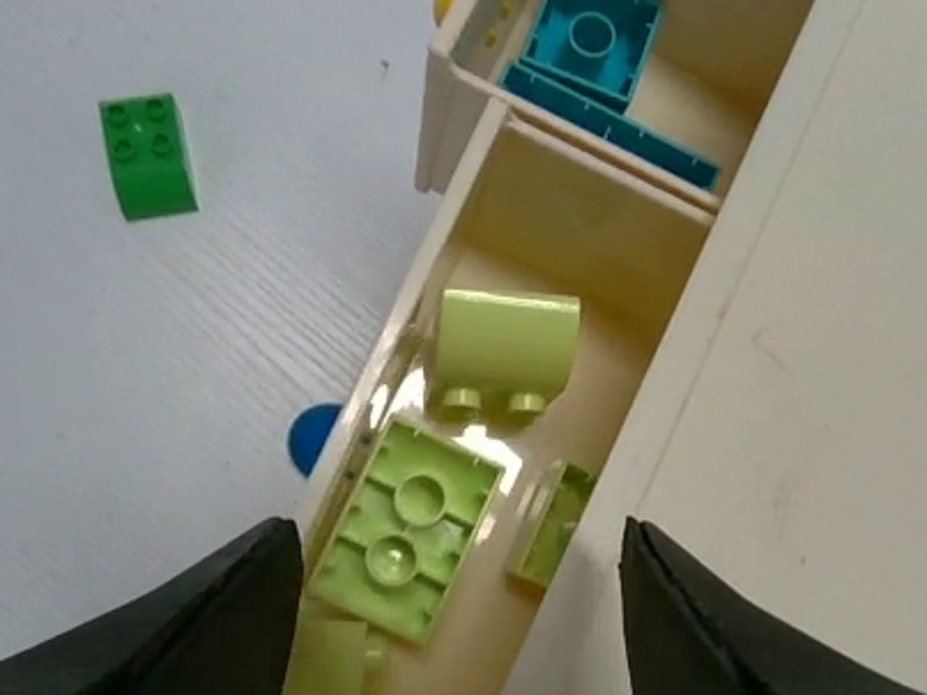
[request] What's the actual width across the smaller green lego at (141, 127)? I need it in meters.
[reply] approximately 0.033 m
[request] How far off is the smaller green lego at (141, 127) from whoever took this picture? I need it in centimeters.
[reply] approximately 38.4 cm
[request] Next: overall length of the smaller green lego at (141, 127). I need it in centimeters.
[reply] approximately 4.9 cm
